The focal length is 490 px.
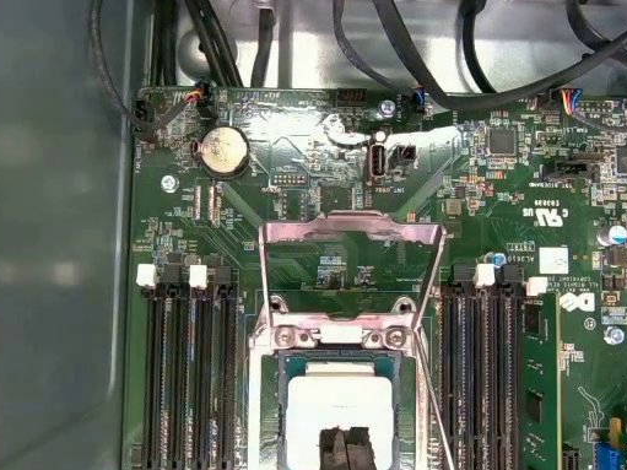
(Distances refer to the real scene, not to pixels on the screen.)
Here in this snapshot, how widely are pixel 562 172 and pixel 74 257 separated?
7.78 inches

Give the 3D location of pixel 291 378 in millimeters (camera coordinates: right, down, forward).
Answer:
(-9, 59, 199)

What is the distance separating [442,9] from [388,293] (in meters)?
0.141

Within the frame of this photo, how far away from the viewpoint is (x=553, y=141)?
0.716 ft

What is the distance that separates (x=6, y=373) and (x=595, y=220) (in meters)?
0.229

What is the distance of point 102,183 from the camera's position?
188 mm

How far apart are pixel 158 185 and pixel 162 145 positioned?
0.018 meters

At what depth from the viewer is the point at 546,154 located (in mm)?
218

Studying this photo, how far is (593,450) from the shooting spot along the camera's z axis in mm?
205

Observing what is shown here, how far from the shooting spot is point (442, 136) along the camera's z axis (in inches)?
8.56

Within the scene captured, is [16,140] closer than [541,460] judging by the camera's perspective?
Yes

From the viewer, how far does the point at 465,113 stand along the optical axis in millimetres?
219

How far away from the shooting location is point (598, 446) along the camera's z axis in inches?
7.97

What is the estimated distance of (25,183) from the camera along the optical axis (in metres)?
0.135

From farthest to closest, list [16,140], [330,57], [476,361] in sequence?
[330,57] → [476,361] → [16,140]

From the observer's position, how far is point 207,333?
202 mm

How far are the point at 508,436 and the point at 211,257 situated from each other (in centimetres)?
14.7

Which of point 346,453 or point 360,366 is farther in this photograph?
point 360,366

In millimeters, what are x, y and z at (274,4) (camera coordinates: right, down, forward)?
(-19, -110, 236)

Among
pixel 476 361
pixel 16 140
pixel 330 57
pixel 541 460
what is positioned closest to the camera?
pixel 16 140

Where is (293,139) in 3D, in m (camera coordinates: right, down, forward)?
(-0.009, -0.042, 0.216)

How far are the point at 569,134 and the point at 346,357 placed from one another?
0.463 feet

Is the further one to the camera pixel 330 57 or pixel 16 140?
pixel 330 57
